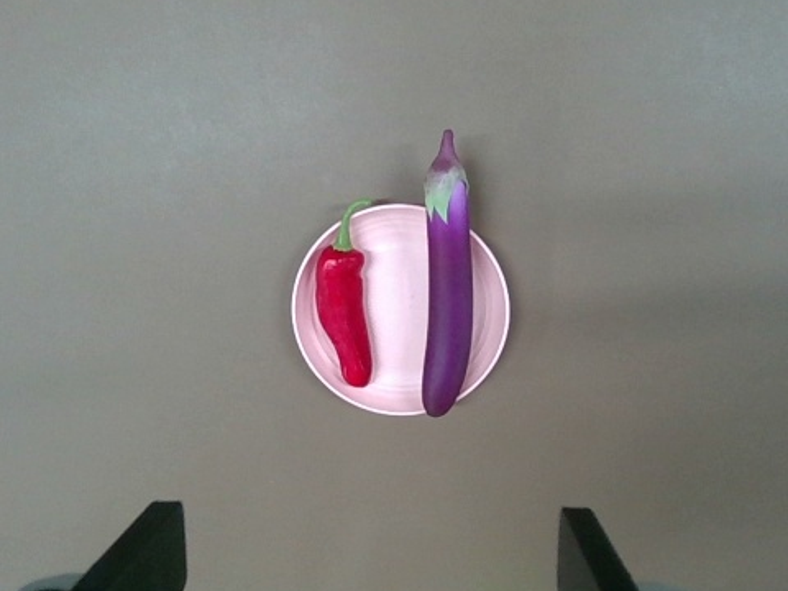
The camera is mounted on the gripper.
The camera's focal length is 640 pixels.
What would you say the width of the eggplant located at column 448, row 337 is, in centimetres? 3.5cm
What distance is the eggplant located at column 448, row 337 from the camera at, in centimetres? 54.2cm
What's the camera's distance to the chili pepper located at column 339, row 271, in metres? 0.554m
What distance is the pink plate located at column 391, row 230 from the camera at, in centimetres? 58.3cm
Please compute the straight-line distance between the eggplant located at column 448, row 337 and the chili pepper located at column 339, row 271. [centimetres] 11.1cm
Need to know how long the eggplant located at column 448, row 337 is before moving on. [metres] 0.247m
